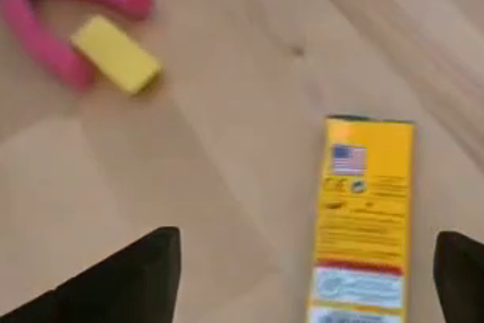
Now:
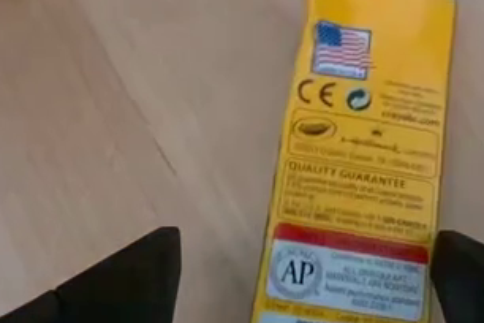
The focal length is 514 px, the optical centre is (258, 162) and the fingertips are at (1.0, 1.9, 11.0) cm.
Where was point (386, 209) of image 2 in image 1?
[377, 247]
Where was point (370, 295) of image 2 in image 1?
[371, 295]
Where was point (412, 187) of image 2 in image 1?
[391, 233]
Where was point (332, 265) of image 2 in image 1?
[349, 279]
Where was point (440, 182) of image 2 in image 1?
[407, 230]
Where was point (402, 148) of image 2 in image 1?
[385, 212]
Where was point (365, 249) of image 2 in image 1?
[366, 270]
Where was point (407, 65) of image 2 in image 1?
[386, 165]
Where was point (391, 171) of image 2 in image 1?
[379, 225]
